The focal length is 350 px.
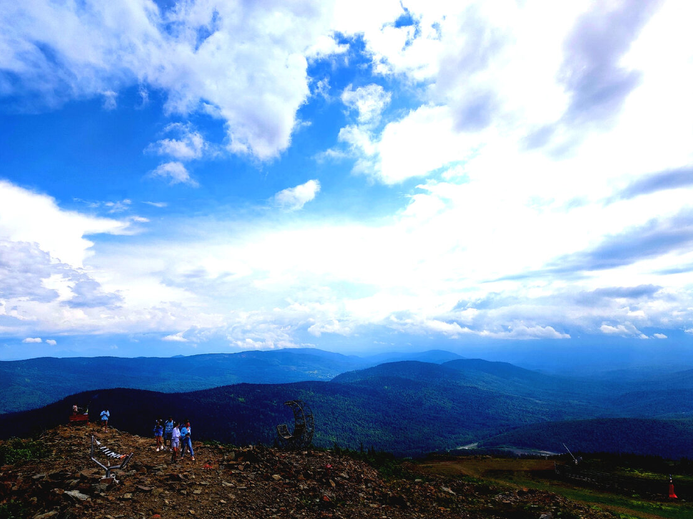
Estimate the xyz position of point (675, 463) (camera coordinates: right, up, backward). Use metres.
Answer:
(44.25, -27.73, -48.83)

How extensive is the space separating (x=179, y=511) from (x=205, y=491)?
2230 millimetres

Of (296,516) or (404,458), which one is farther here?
(404,458)

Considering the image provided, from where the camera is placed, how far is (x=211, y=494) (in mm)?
15891

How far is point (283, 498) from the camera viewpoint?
1681 cm

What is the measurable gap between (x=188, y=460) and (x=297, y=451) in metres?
7.83

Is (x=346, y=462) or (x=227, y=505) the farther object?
(x=346, y=462)

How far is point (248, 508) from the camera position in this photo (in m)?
15.4

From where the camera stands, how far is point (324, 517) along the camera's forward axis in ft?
50.7

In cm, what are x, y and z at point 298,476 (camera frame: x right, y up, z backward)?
(-275, -1226, -1975)

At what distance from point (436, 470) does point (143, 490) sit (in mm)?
29519

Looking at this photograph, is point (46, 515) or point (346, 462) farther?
point (346, 462)

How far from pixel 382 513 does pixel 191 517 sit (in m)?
8.94

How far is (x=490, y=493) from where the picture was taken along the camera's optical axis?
24453mm

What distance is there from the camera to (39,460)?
748 inches

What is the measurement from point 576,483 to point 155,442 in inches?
1485

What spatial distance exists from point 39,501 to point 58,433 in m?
14.7

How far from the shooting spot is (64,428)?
1014 inches

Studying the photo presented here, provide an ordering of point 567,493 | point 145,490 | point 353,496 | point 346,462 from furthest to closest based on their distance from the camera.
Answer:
point 567,493 > point 346,462 > point 353,496 > point 145,490

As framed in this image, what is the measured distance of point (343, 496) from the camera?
18383 millimetres

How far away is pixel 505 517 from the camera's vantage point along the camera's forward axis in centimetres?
1920

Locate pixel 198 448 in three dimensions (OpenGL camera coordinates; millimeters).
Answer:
(-10154, -12931, -23729)

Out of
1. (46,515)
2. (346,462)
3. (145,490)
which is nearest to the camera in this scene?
(46,515)
